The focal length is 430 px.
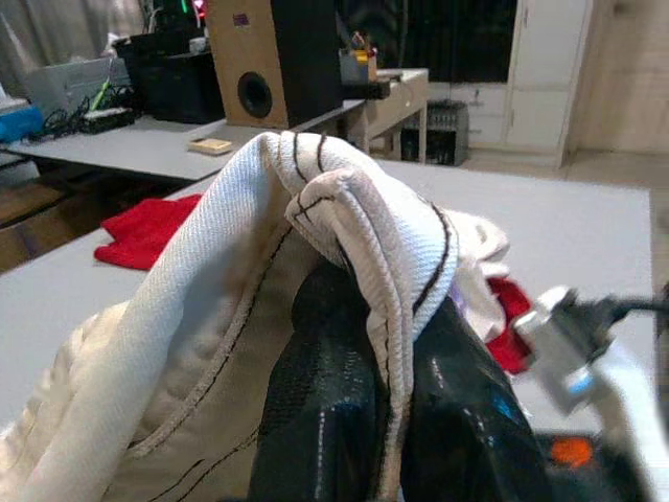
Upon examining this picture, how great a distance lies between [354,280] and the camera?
2.64 inches

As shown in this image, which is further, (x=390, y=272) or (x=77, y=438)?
(x=77, y=438)

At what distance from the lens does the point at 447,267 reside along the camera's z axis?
0.063 m

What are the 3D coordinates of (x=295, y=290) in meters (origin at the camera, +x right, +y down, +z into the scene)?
(-0.009, 0.008, 0.091)

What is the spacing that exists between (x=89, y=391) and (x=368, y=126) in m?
1.326

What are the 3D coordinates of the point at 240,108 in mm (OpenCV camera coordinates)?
(-241, -364, 1052)

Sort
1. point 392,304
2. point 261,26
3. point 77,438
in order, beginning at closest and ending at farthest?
1. point 392,304
2. point 77,438
3. point 261,26

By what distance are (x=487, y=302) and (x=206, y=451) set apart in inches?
12.88

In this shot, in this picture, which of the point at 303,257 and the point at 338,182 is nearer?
the point at 338,182

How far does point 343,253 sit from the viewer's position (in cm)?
6.6

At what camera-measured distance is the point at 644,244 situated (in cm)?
49.5

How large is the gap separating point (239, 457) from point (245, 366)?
0.023m

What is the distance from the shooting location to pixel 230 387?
0.307 ft

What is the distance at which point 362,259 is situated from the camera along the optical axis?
2.40 inches

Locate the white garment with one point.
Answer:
(209, 345)

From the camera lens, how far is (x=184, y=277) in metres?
0.077

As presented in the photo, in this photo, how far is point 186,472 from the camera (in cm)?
9.7

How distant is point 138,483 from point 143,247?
1.779 ft
